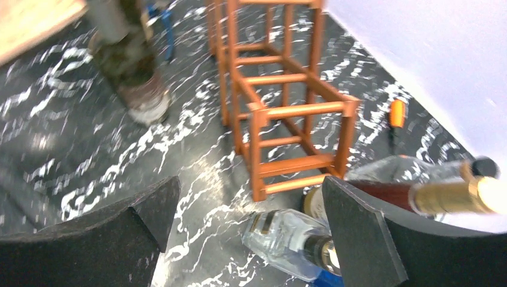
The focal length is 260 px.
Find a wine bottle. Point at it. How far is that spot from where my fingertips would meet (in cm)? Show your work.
Where the fingertips would meet: at (250, 179), depth ~ 14.9 cm
Wine bottle: at (122, 54), depth ~ 28.7 cm
Ahead = object depth - fingertip depth = 28.7 - 14.9 = 13.8 cm
Right of the fingertips ~ -14.5 cm
Down from the fingertips ~ -12.2 cm
Straight-line distance = sqrt(ahead**2 + right**2 + down**2) = sqrt(13.8**2 + (-14.5)**2 + (-12.2)**2) = 23.4 cm
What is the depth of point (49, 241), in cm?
5.4
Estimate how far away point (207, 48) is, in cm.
54.6
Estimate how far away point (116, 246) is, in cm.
8.0
